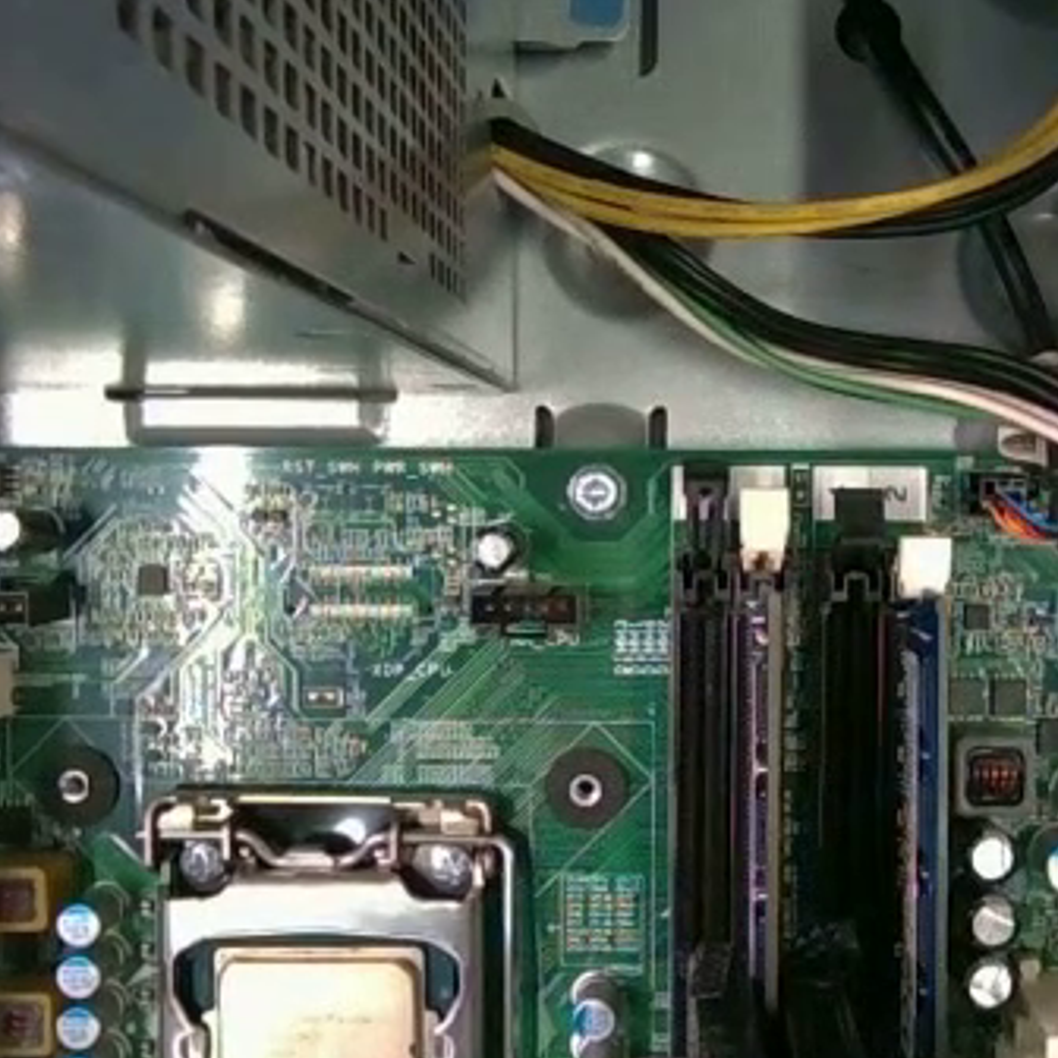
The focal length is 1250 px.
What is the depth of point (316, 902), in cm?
17.7
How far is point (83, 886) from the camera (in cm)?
18.1
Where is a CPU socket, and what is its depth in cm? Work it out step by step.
Position in the image: (338, 927)
Opposite edges: (160, 1000), (522, 982)
Span in pixels = sqrt((522 - 160)**2 + (1000 - 982)**2) = 362 px
Actual span ~ 5.1 cm
Depth = focal length * actual span / span in pixels = 1250 * 5.1 / 362 = 17.6 cm
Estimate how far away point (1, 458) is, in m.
0.181
